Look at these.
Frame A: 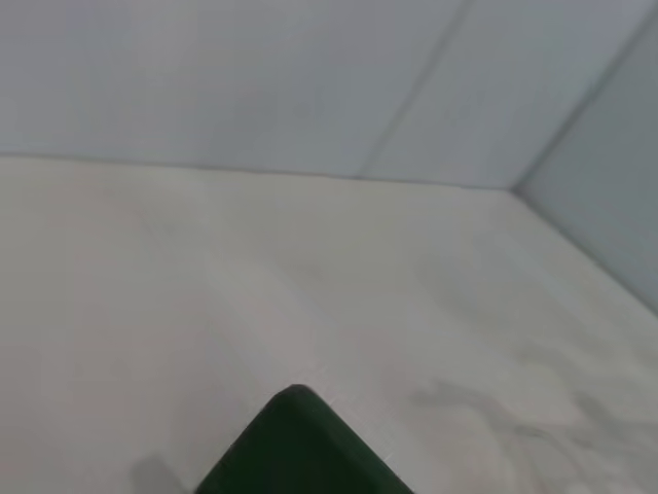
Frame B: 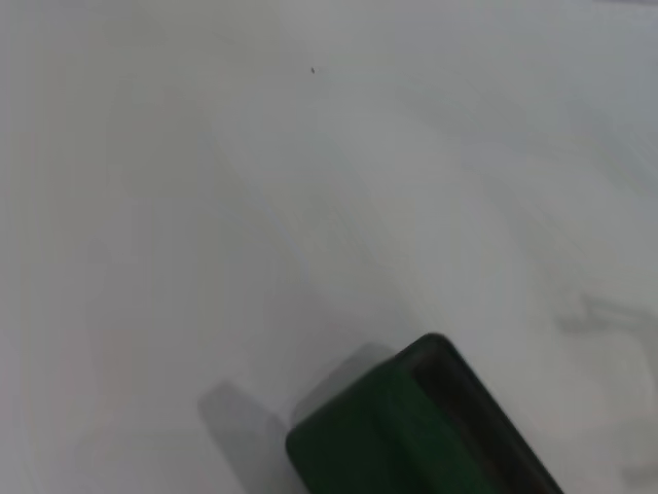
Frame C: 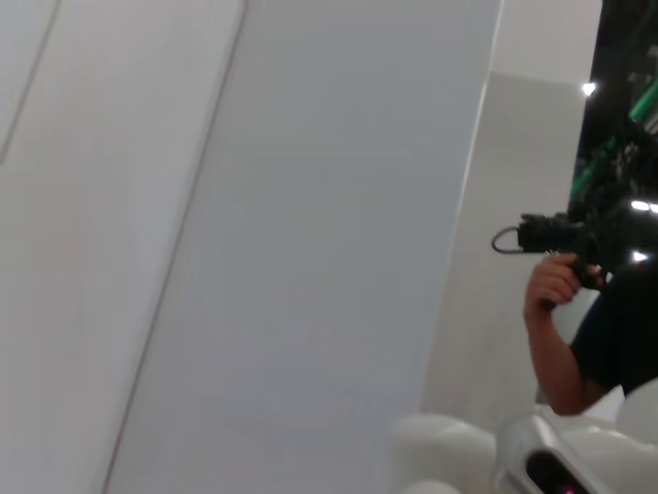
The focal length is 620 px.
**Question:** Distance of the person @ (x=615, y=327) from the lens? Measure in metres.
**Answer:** Depth: 1.005 m.

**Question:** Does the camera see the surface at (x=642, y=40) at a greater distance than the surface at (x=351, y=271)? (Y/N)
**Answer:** Y.

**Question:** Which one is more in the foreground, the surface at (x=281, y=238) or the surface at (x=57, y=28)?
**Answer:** The nearer one is the surface at (x=57, y=28).

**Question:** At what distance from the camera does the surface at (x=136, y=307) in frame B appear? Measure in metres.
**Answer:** Around 0.238 m.

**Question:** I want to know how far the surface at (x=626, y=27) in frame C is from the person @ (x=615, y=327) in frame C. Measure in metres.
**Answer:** Roughly 3.840 m in a straight line.

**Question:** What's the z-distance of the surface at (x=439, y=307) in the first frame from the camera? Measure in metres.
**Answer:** 0.525 m or so.

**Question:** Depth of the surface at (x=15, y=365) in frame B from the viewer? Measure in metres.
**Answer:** I'd estimate 0.211 m.

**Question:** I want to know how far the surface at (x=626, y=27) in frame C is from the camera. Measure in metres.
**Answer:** The surface at (x=626, y=27) in frame C sits about 4.149 m away.

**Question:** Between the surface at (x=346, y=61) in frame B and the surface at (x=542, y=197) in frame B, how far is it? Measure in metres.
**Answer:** Roughly 0.145 m in a straight line.

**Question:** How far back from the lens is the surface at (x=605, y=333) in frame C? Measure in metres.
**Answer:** The depth is 1.018 m.

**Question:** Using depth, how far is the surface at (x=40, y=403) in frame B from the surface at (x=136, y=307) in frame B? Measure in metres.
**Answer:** I'd say 0.047 m.

